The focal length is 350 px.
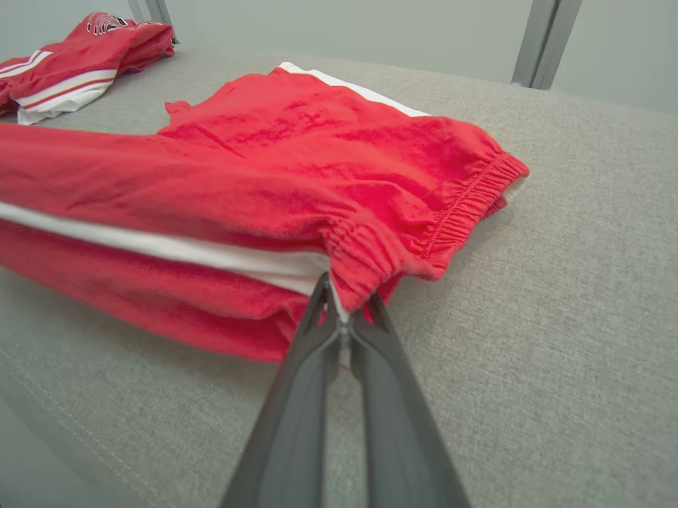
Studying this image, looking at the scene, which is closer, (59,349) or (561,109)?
(59,349)

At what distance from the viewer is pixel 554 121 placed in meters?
0.309

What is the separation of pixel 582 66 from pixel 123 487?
827 mm

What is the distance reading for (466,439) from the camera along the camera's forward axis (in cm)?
15.1

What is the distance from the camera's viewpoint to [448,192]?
194 millimetres

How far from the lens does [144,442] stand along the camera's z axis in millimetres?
173

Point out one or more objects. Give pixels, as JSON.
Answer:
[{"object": "shorts", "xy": [276, 162]}]

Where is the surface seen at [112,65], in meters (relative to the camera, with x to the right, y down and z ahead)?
(-0.272, -0.227, 0.405)

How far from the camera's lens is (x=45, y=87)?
372mm

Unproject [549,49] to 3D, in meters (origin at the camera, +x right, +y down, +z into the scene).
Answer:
(0.380, -0.369, 0.620)

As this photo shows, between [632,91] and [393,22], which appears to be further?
[393,22]

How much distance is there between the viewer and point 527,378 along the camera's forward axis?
0.533ft

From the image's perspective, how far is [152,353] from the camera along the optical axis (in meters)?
0.194

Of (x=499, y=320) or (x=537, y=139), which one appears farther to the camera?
(x=537, y=139)

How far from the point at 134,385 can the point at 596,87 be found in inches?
31.74

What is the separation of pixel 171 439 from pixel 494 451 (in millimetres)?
151

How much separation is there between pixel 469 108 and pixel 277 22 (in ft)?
2.371

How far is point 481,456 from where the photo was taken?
0.147 meters
